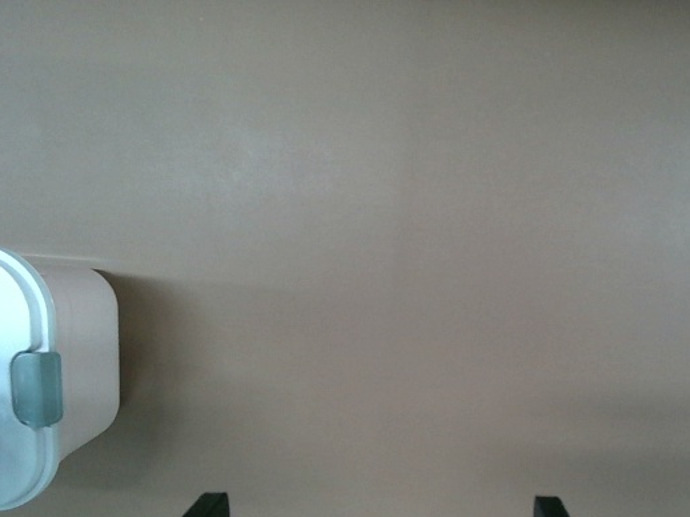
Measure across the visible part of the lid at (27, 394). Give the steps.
Actual size ≈ 21.1 cm
Edges: (27, 263), (27, 500)
Apparent size = 500 - 263 = 237 px
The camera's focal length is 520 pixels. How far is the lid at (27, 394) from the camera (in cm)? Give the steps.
Depth = focal length * actual size / apparent size = 520 * 21.1 / 237 = 46.3 cm
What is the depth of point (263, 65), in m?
0.538
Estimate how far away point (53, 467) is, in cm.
46.1
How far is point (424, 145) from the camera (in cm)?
54.1
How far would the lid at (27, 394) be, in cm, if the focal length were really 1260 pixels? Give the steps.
Depth = focal length * actual size / apparent size = 1260 * 21.1 / 237 = 112.2 cm
